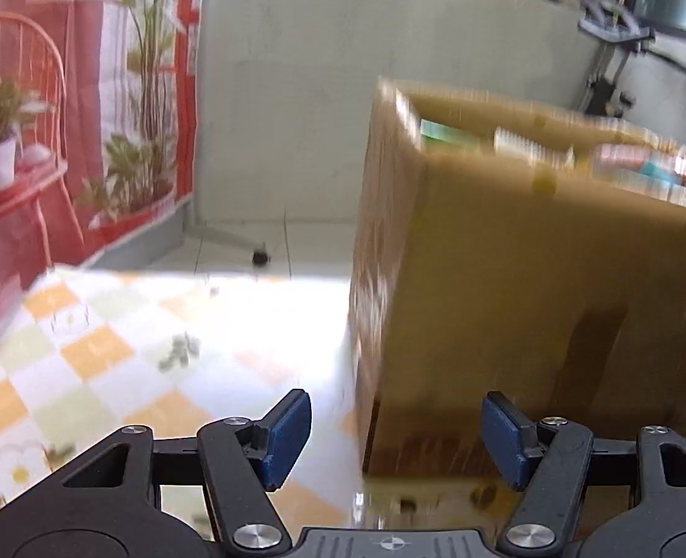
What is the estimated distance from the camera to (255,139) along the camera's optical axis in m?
1.444

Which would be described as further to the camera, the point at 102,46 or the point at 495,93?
the point at 495,93

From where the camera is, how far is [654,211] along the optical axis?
0.169 meters

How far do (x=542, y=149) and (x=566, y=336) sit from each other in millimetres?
196

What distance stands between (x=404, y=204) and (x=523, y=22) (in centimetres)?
161.9

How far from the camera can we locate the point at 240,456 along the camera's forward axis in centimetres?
8.5

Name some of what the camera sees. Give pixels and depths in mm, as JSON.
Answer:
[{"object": "checked flowered cloth", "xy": [111, 355], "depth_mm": 341}, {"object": "brown cardboard box", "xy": [558, 281], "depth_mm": 183}]

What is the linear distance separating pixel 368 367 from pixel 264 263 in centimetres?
117.8

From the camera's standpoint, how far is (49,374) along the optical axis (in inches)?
12.25

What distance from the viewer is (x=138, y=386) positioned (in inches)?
12.54

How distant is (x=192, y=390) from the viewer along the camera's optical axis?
1.065 ft

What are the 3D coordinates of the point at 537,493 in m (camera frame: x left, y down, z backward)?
(-0.032, 0.036, -0.066)

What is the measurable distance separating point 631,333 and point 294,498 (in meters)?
0.215

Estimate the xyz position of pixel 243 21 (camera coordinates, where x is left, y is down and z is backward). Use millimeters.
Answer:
(324, -784, -1237)

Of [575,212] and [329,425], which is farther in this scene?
[329,425]

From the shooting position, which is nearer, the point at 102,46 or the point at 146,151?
the point at 102,46

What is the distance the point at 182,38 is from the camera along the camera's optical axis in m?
1.059

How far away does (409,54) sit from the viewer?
1.402 m
